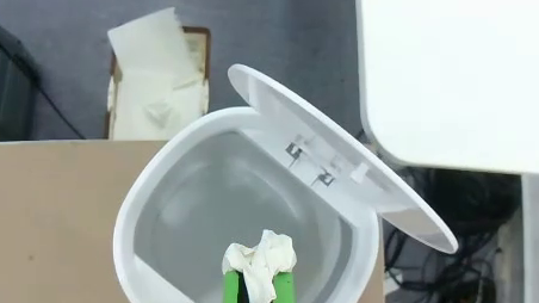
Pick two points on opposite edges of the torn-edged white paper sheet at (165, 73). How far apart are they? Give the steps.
Real span ≈ 20.0 cm
Edge pixels: (122, 75), (201, 72)
Apparent span = √((201 - 122)² + (75 - 72)²) = 79 px
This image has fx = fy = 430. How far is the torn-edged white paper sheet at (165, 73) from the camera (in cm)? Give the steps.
Depth = focal length · real span / apparent span = 430 · 20.0 / 79 = 108.9 cm
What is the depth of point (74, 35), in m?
1.17
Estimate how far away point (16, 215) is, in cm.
31.7
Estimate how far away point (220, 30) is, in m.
1.26
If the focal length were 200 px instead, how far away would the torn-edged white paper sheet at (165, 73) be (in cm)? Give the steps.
Depth = focal length · real span / apparent span = 200 · 20.0 / 79 = 50.6 cm
